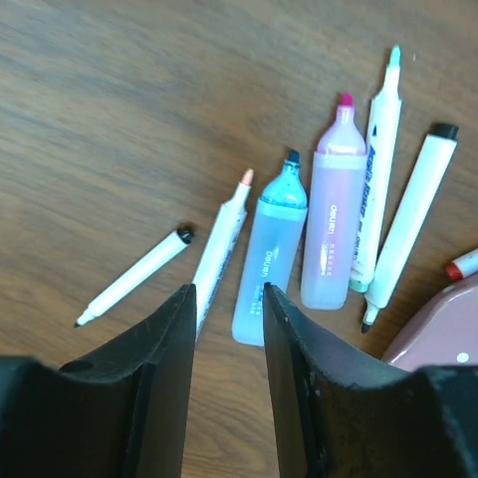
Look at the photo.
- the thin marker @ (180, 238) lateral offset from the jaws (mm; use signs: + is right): -24
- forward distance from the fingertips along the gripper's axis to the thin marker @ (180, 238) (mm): 47
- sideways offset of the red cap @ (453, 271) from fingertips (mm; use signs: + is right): +114
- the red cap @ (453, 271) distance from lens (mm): 198
